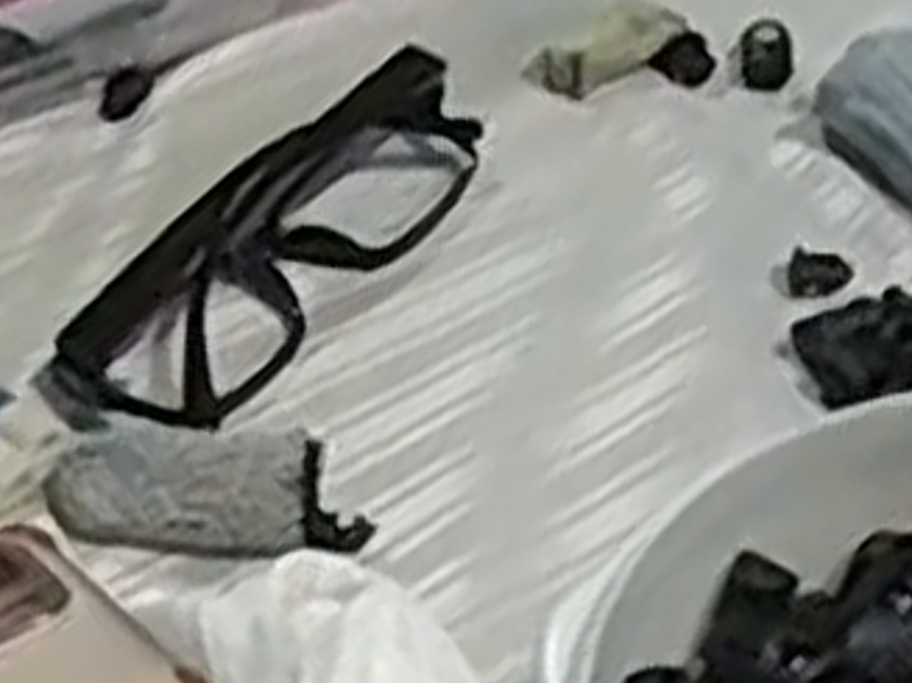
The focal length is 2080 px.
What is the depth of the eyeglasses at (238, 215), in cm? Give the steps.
Edge pixels: (68, 417), (446, 63)
Actual size ≈ 11.8 cm
Size in the image = √((446 − 68)² + (417 − 63)²) = 518 px
Distance from the camera = focal length × actual size / size in the image = 2080 × 11.8 / 518 = 47.4 cm
